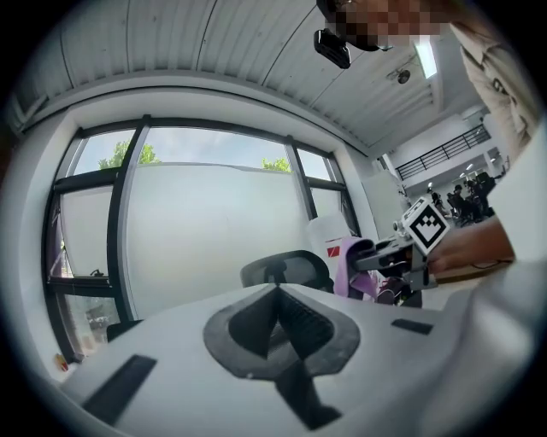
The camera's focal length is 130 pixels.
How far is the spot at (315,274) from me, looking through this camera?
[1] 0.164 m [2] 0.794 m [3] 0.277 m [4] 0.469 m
[4]
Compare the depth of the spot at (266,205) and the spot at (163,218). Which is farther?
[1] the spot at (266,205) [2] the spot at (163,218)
[1]
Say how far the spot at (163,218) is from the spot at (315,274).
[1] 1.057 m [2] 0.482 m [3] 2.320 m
[1]
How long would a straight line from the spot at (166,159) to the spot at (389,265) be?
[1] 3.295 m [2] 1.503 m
[2]
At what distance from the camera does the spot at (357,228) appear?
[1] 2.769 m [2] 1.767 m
[2]
